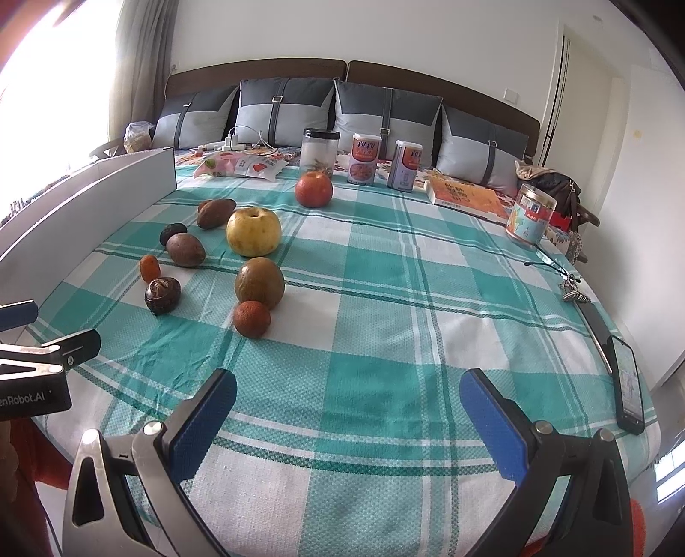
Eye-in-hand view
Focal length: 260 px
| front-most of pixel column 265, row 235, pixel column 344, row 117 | Pixel column 265, row 235 |
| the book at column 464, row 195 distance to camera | 0.575 metres |
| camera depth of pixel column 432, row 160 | 1.275 metres |
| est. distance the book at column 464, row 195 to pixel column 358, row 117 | 0.890 metres |
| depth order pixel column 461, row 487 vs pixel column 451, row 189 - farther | Pixel column 451, row 189 |
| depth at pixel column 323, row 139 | 0.511 metres |
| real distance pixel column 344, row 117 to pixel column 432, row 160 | 0.534 metres |
